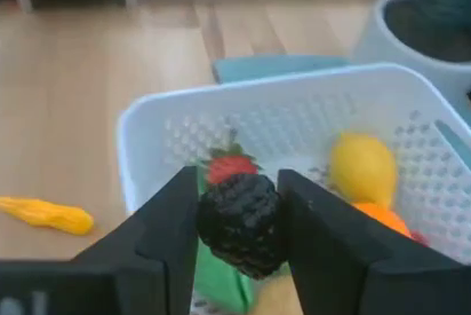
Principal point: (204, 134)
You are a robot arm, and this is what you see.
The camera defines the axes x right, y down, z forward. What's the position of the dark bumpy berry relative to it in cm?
(0.9, 1.9, 9.2)
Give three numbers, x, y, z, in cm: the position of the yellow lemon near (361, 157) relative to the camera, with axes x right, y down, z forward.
(10.7, 1.9, 24.9)
